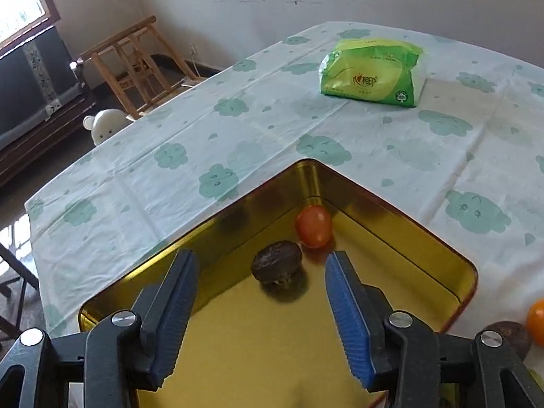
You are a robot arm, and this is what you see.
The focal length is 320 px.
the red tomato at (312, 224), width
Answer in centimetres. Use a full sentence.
A gripper closing on the red tomato at (312, 224) needs an opening of about 2.9 centimeters.
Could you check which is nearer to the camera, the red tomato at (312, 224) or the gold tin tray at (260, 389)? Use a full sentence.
Looking at the red tomato at (312, 224) and the gold tin tray at (260, 389), what sits nearer the lens is the gold tin tray.
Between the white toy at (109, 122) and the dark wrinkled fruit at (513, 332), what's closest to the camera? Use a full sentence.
In the comparison between the white toy at (109, 122) and the dark wrinkled fruit at (513, 332), the closer to the camera is the dark wrinkled fruit.
